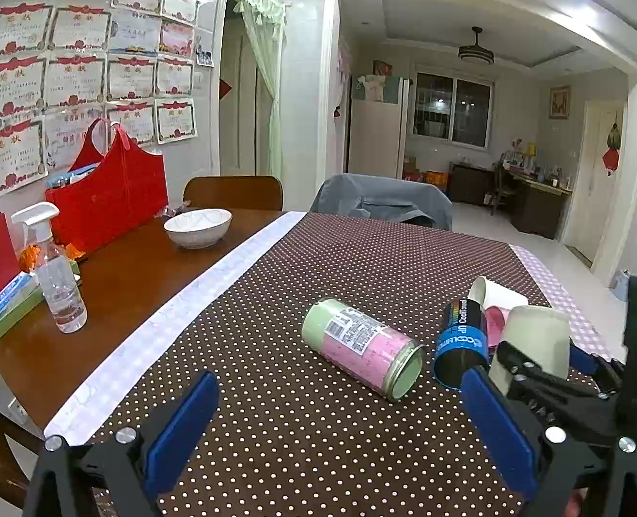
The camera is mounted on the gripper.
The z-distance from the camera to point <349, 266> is 57 centimetres.
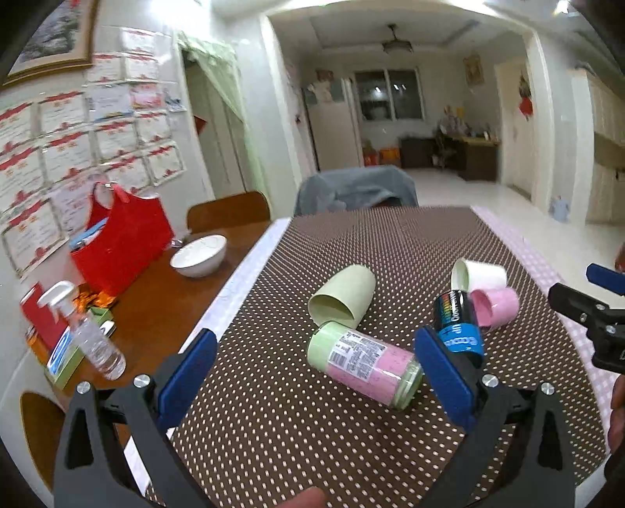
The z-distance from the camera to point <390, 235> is 58 centimetres.
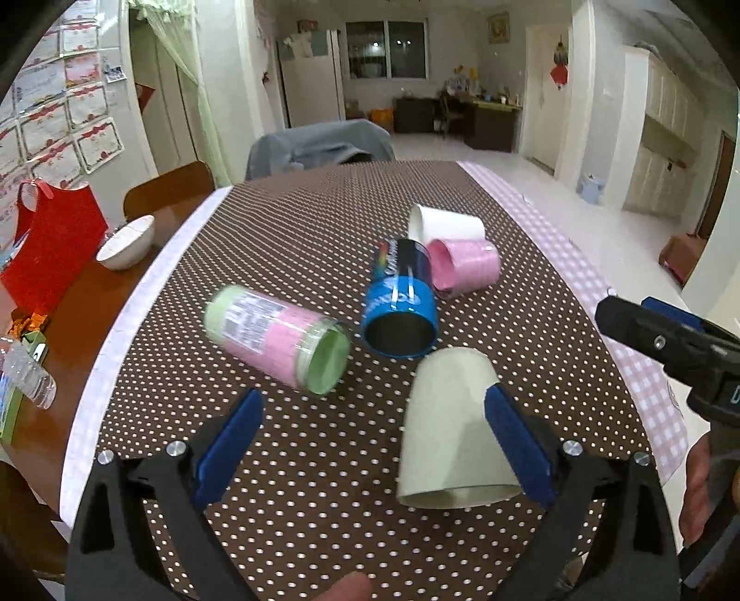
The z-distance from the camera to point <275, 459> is 20 centimetres.
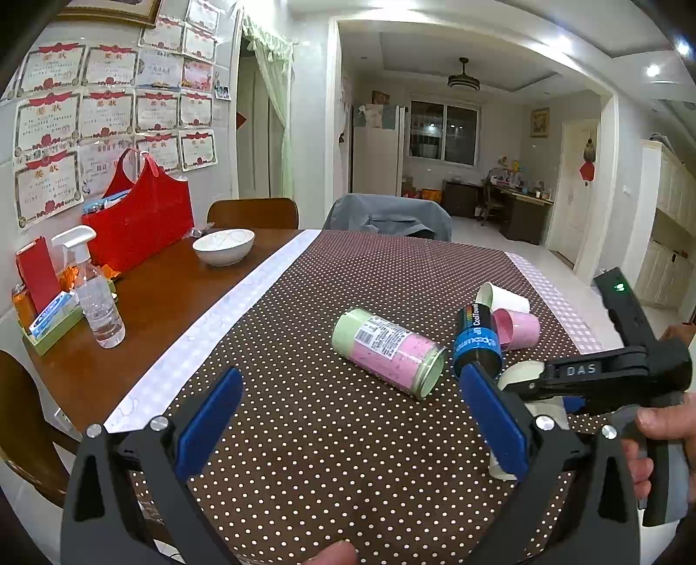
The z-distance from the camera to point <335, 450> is 23 centimetres.
